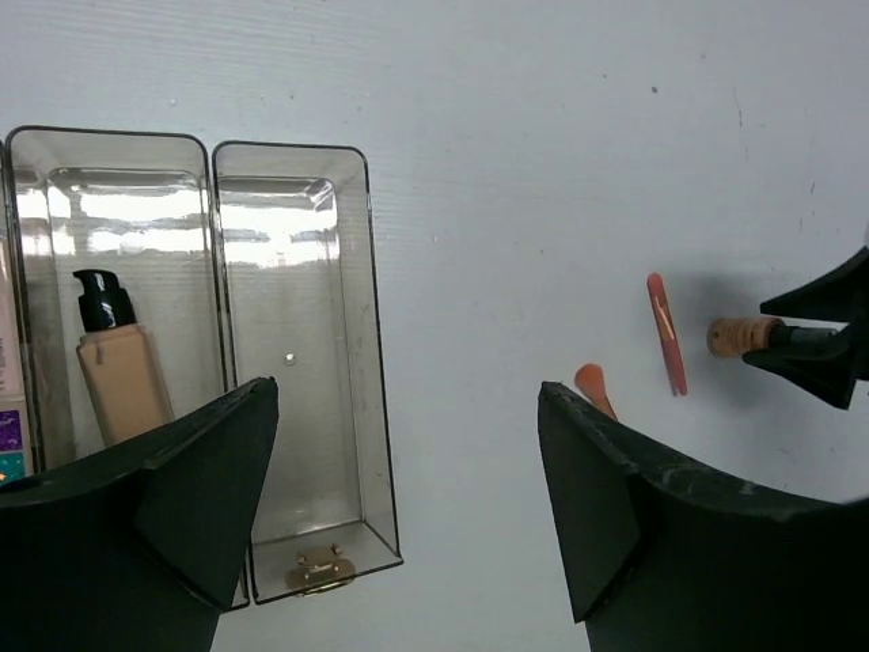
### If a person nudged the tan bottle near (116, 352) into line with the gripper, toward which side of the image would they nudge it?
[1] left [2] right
2

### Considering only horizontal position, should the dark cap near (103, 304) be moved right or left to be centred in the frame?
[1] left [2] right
2

